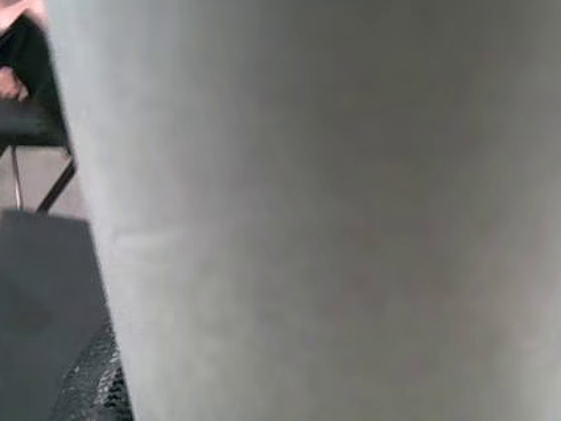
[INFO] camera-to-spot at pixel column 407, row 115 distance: 48 mm
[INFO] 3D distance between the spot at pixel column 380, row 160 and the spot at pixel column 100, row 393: 44 mm
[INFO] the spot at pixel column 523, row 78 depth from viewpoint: 47 mm
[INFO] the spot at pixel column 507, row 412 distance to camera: 62 mm
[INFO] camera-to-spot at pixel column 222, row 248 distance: 54 mm
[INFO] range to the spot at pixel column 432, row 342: 57 mm
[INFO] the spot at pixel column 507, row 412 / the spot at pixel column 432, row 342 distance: 15 mm
